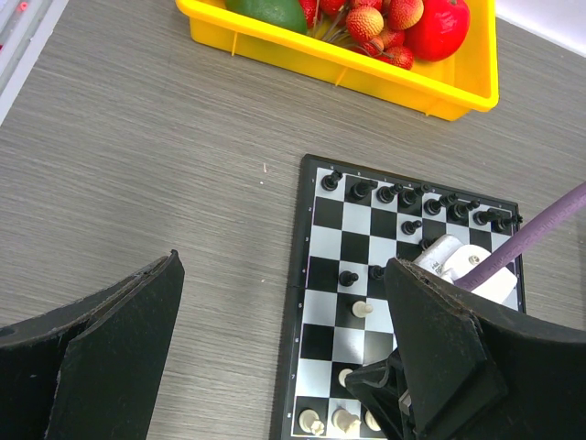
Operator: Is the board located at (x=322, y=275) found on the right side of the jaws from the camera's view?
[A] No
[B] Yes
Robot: [B]
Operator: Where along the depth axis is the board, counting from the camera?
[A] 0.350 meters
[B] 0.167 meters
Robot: [A]
